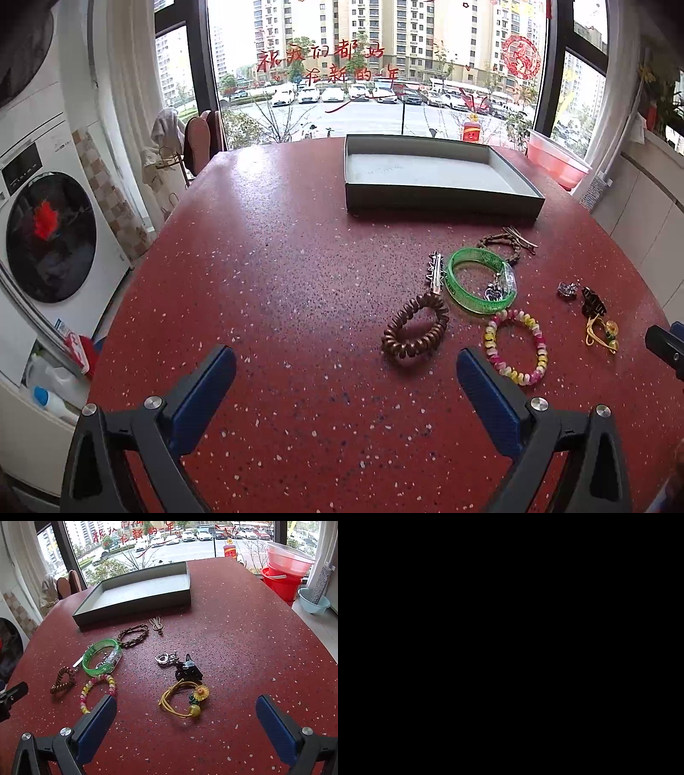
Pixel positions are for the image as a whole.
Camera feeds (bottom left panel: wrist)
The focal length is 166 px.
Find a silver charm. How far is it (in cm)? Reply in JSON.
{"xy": [164, 659], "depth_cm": 23.6}
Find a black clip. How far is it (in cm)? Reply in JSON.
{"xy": [187, 671], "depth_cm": 20.4}
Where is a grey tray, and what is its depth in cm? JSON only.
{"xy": [136, 603], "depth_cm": 32.3}
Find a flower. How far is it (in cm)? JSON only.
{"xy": [186, 700], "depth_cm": 19.2}
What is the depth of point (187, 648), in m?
0.251
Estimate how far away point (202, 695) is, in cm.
18.1
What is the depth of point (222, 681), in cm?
20.4
